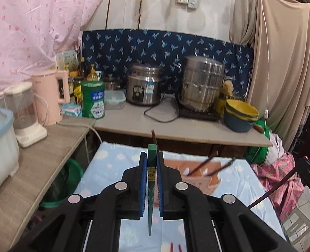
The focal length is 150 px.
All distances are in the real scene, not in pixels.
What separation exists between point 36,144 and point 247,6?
5.350 feet

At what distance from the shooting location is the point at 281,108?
1.03m

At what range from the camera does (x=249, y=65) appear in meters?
1.01

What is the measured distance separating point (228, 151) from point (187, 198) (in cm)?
96.9

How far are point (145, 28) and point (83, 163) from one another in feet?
3.60

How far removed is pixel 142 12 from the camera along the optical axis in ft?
3.28

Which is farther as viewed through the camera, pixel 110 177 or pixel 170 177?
pixel 110 177

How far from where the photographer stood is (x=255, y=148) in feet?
2.98

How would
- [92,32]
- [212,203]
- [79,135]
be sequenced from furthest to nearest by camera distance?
[92,32] > [79,135] > [212,203]

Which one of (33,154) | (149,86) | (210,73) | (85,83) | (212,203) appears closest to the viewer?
(212,203)

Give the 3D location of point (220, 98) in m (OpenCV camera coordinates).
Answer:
(0.472, -0.195, 1.014)

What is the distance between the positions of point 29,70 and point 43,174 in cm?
57.0

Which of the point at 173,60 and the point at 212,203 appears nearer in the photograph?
the point at 212,203

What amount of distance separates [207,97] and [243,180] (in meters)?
0.52

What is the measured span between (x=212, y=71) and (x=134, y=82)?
47.7 cm

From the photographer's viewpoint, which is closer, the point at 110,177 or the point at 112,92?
the point at 110,177

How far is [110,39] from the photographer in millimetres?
1025

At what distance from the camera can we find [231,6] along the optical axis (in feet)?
3.04

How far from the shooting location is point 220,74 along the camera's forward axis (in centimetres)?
80.3

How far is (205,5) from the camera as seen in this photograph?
0.95 m

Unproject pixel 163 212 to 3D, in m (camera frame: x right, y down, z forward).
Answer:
(0.005, 0.044, 0.068)

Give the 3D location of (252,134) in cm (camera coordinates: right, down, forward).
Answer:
(62.8, 6.3, 84.3)

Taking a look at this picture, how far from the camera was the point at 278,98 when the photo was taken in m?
1.01
